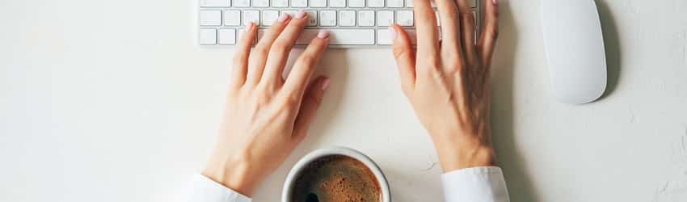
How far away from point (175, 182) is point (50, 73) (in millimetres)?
214

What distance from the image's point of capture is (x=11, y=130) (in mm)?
723

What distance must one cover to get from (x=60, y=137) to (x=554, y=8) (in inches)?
25.4

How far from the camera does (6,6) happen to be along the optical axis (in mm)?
724

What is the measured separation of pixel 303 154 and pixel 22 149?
0.36 metres

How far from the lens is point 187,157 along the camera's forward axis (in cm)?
72

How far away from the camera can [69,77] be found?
72cm

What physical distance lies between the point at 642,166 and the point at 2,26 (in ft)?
2.74

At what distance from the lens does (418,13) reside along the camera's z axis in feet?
2.25

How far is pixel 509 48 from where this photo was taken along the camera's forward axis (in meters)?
0.72

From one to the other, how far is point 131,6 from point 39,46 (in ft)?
0.43

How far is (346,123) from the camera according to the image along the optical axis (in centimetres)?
71

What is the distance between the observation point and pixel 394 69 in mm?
713

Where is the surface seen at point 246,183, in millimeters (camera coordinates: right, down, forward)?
(-117, 99, 680)

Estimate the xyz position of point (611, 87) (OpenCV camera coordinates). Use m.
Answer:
(0.34, -0.02, 0.72)

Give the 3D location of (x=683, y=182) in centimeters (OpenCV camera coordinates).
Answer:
(43, 10, 72)

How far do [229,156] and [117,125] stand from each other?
16cm

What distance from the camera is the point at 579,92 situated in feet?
2.27
